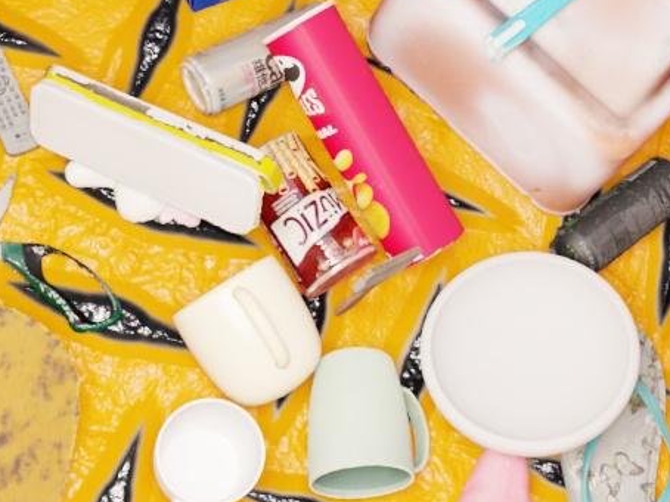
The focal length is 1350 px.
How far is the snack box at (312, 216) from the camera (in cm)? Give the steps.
Endpoints: (263, 145), (351, 275)
True span ≈ 12.9 cm
Apparent span = sqrt((351 - 263)^2 + (275 - 145)^2) = 157 px
Distance = focal length * true span / apparent span = 1350 * 12.9 / 157 = 110.9 cm
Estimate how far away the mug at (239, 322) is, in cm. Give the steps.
Endpoints: (221, 283), (290, 393)
True span ≈ 10.1 cm
Apparent span = sqrt((290 - 221)^2 + (393 - 283)^2) = 130 px
Distance = focal length * true span / apparent span = 1350 * 10.1 / 130 = 104.9 cm
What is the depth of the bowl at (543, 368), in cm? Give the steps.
Endpoints: (420, 353), (640, 351)
True span ≈ 18.2 cm
Apparent span = sqrt((640 - 420)^2 + (353 - 351)^2) = 220 px
Distance = focal length * true span / apparent span = 1350 * 18.2 / 220 = 111.7 cm
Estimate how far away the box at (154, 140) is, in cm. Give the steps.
Endpoints: (30, 90), (270, 191)
True span ≈ 20.5 cm
Apparent span = sqrt((270 - 30)^2 + (191 - 90)^2) = 260 px
Distance = focal length * true span / apparent span = 1350 * 20.5 / 260 = 106.4 cm
